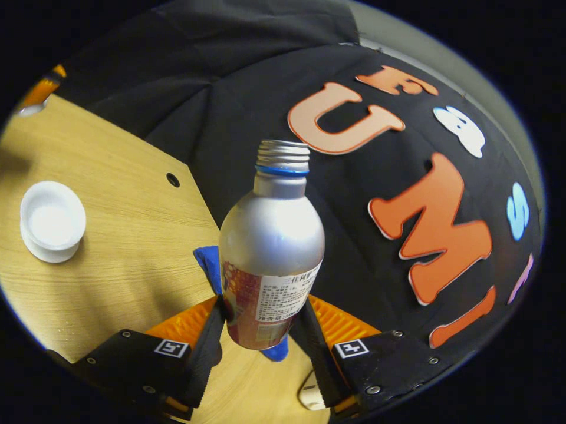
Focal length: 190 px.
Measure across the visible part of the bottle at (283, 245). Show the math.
True size ≈ 5.4 cm
Opposite edges: (219, 245), (325, 245)
Apparent size = 325 - 219 = 106 px
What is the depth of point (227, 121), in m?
0.47
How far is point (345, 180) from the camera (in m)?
0.38
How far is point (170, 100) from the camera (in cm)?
42.7
